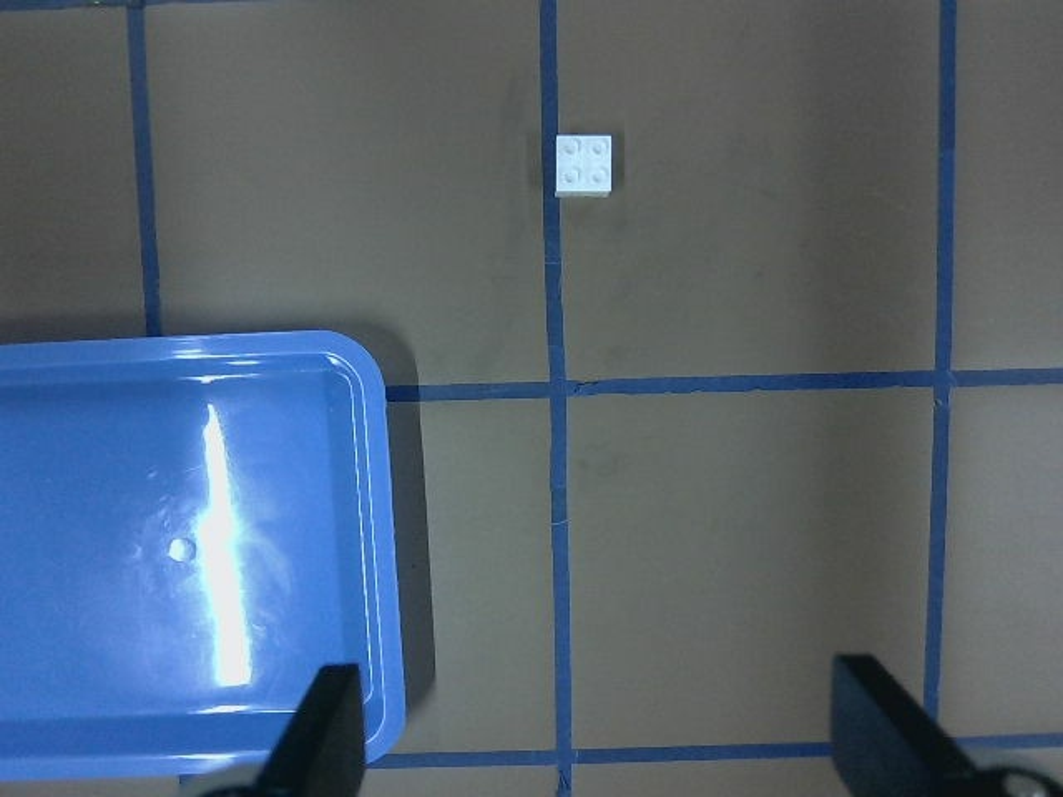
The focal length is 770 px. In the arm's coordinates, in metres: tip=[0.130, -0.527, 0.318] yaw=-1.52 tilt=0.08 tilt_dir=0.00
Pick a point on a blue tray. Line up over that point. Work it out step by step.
Blue tray: at (196, 555)
Spot straight below the gripper: (554, 474)
Error right in the image ≈ -0.225 m
Error up in the image ≈ -0.047 m
Image right, in the arm's axes = (cos(yaw), sin(yaw)) = (cos(-1.52), sin(-1.52)) = (0.051, -0.999)
Image up, in the arm's axes = (-sin(yaw), cos(yaw)) = (0.999, 0.051)
Move = error right × image right + error up × image up = -0.225 × (0.051, -0.999) + (-0.047) × (0.999, 0.051) = (-0.058, 0.222) m
Goal = tip + move = (0.130, -0.527) + (-0.058, 0.222) = (0.072, -0.305) m
Distance to move = √((-0.058)² + 0.222²) = 0.229 m
Lined up to begin with (within 0.02 m)? 0.229 ≥ 0.02, so no
